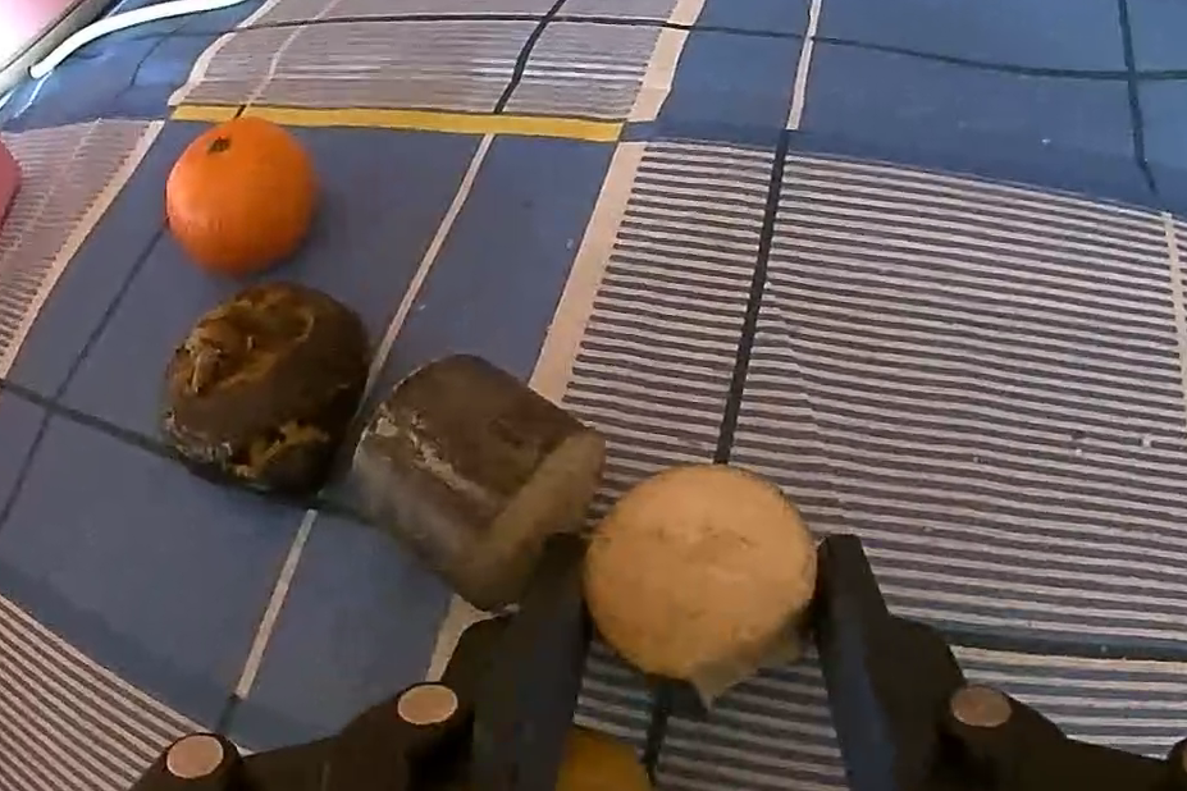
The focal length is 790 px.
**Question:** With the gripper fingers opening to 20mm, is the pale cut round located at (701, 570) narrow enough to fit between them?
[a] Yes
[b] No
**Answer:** b

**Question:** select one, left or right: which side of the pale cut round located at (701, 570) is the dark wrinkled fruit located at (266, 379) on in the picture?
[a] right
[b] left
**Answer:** b

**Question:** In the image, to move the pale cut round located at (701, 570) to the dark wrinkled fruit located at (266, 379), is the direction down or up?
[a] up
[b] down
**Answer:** a

